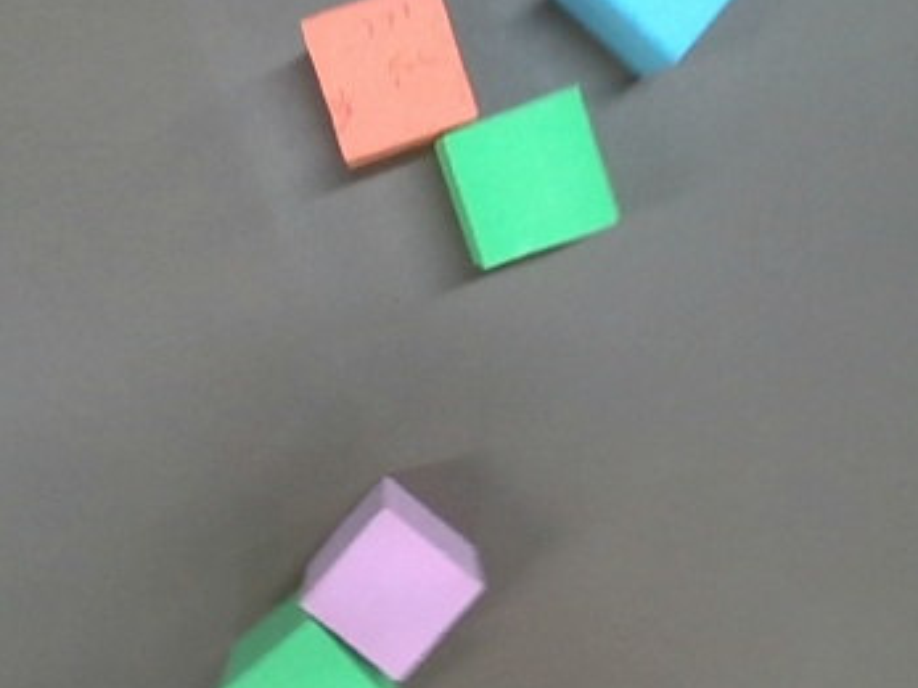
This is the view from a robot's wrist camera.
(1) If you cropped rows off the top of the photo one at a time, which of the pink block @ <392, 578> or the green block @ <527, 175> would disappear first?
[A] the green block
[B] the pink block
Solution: [A]
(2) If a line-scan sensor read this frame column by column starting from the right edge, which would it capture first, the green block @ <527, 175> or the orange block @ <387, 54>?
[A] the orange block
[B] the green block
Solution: [B]
